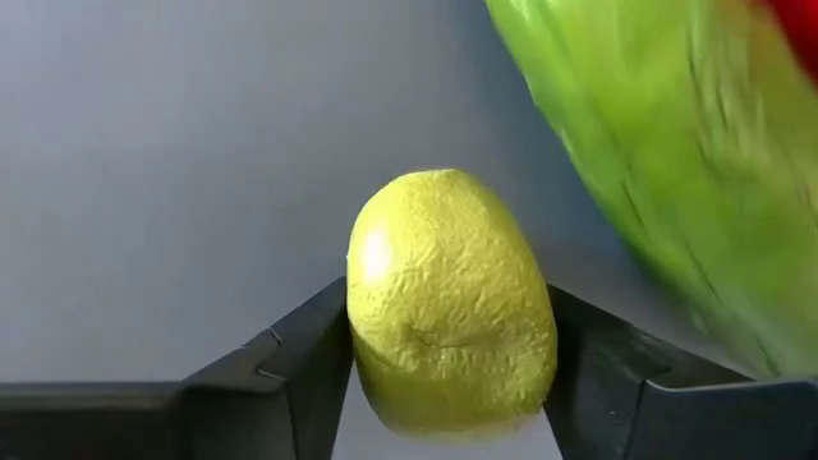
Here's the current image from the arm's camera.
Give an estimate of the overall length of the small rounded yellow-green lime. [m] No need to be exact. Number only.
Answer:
0.05
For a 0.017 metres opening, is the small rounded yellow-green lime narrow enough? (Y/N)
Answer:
N
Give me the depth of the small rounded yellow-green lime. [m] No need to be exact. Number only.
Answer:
0.07
